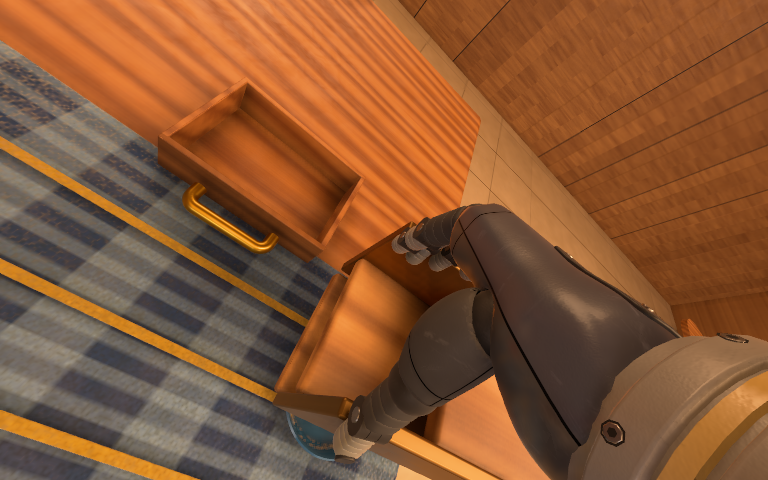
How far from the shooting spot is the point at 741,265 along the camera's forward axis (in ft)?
11.773

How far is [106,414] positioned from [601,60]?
360.9 cm

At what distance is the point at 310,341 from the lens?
26.5 centimetres

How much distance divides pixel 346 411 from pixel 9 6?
1.880 ft

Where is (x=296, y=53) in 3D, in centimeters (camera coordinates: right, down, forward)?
(-17.3, -37.0, 58.5)

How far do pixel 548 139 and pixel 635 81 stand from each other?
2.647ft

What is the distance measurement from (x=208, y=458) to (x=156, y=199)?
0.284m

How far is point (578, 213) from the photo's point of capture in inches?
139.08

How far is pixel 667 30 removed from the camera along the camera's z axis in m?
2.323

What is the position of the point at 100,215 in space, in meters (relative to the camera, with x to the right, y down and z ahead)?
(-0.298, -0.026, 0.310)

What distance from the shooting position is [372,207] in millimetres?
555

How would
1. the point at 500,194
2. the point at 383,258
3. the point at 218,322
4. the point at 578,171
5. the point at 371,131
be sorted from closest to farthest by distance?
the point at 383,258, the point at 218,322, the point at 371,131, the point at 500,194, the point at 578,171

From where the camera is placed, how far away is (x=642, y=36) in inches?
94.24

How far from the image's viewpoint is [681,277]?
399.8 cm

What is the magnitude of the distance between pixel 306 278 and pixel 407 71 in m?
0.679

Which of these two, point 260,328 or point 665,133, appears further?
point 665,133

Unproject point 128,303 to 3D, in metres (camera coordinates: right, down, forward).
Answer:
(-0.258, 0.064, 0.298)

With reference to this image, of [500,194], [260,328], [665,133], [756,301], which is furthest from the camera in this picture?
[756,301]

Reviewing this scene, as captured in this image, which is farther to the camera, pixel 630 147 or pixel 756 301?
pixel 756 301

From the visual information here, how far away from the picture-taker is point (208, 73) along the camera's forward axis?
1.495 ft

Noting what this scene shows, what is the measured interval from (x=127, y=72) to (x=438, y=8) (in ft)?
10.136

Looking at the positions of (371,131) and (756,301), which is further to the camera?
(756,301)

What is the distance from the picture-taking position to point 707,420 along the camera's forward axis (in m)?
0.045
